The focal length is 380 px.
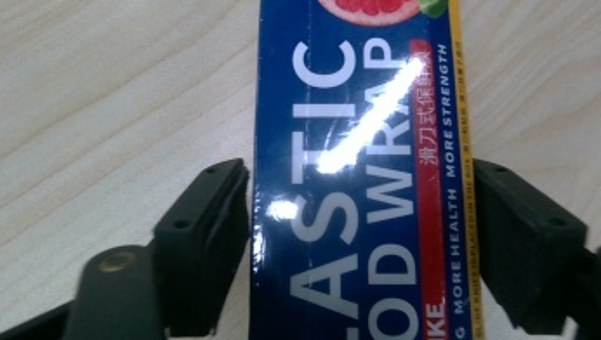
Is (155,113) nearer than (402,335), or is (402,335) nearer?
(402,335)

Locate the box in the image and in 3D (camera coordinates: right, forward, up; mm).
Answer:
(356, 84), at (13, 82, 19)

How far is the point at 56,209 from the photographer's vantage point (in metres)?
0.125

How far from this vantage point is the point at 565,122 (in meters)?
0.145

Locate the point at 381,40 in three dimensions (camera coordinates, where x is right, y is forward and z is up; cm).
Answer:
(1.8, 8.4, 2.9)

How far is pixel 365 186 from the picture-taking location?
0.078 metres

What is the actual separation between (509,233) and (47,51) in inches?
5.99

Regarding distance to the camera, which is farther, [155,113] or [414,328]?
[155,113]

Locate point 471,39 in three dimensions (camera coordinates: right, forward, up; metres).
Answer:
(0.069, 0.147, 0.053)

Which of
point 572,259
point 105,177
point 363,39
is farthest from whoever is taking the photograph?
point 105,177

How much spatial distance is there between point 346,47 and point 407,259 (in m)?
0.048

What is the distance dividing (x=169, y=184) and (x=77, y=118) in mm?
39

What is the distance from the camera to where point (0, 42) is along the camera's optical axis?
0.434 ft

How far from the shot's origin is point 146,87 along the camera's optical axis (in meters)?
0.134

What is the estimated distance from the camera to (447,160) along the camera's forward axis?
0.260ft

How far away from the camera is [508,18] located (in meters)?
0.150

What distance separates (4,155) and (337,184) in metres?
0.115

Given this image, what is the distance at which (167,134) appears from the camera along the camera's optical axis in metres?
0.132
